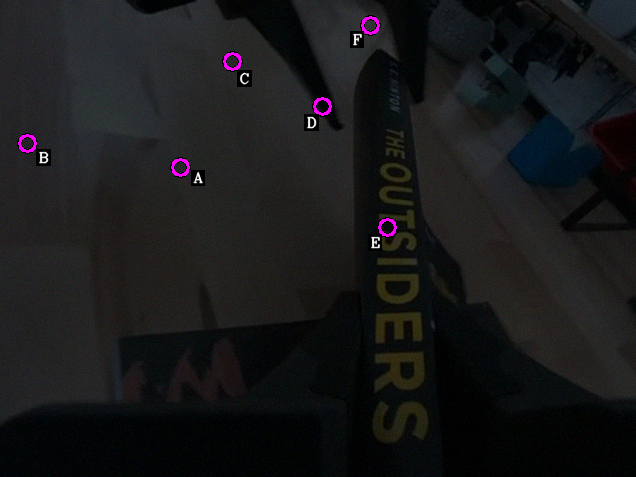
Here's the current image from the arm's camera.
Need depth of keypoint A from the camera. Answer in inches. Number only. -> 9.3
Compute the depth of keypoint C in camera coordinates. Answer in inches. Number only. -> 13.1
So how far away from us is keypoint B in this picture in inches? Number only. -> 8.0
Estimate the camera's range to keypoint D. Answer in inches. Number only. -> 7.8
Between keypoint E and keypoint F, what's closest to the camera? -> keypoint E
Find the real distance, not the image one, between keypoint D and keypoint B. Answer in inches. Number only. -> 5.2
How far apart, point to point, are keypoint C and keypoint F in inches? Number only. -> 10.8
